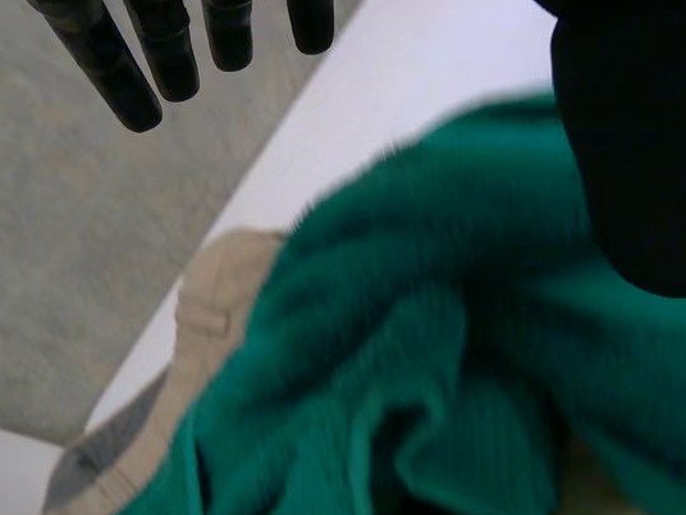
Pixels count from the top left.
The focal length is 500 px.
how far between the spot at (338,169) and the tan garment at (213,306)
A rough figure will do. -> ~19 cm
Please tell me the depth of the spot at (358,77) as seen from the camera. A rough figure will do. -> ~52 cm
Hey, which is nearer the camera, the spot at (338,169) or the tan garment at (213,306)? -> The tan garment at (213,306)
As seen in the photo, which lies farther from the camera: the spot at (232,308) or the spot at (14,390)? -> The spot at (14,390)
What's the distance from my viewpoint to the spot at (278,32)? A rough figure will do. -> ~56 cm
